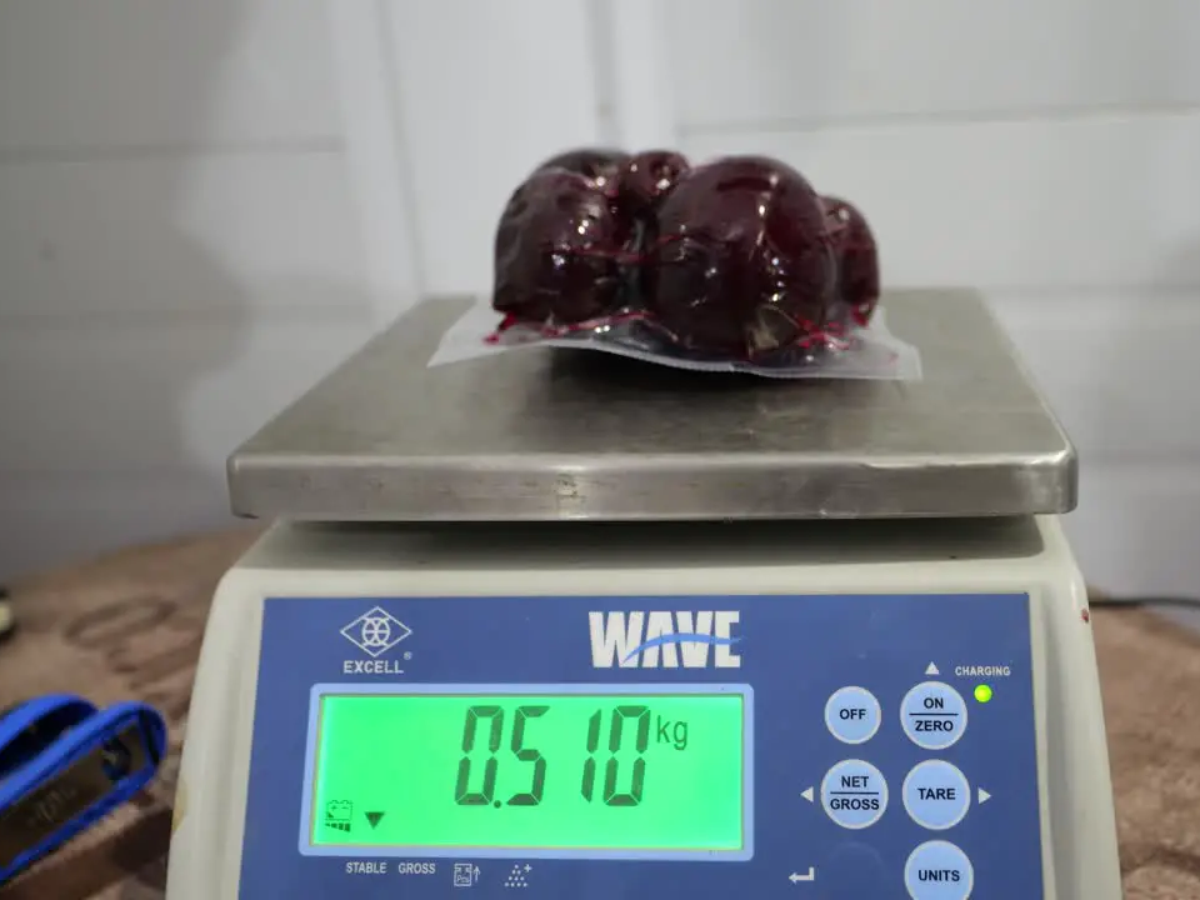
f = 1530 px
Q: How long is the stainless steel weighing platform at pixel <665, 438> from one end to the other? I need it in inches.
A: 9
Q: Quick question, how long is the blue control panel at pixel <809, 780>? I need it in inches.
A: 8
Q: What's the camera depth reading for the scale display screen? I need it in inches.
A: 16
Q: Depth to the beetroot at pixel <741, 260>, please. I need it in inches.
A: 18
